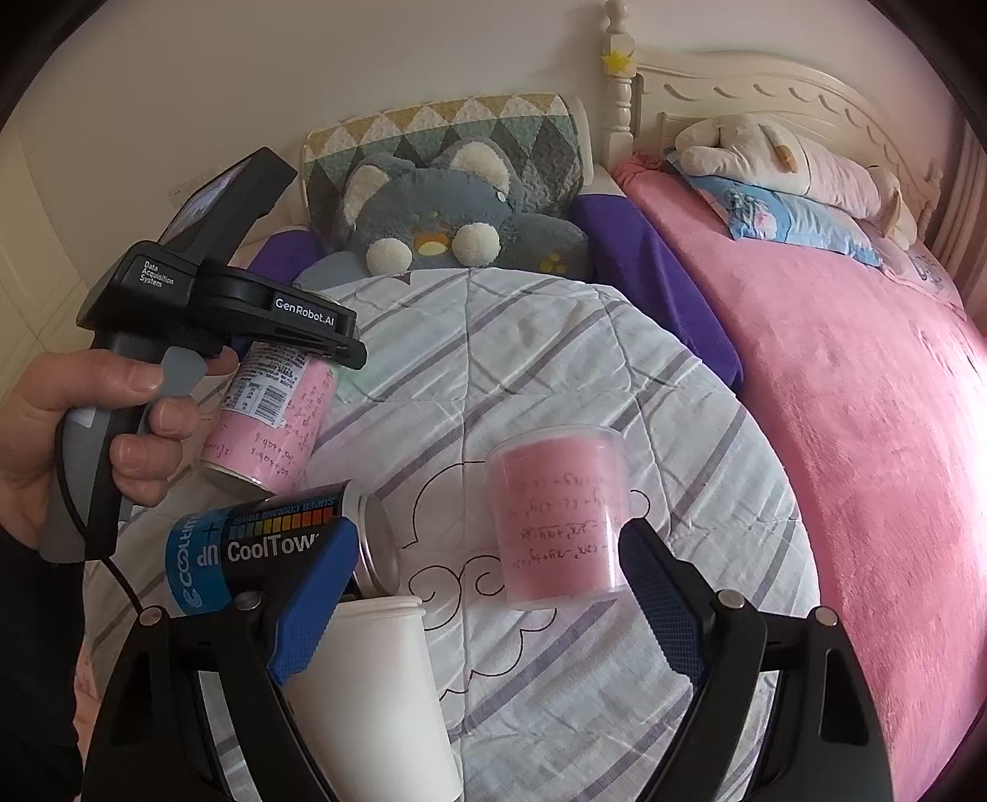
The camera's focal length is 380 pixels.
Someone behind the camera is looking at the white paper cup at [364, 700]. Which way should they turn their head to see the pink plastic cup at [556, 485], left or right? right
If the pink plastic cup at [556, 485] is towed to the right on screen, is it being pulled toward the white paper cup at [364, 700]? no
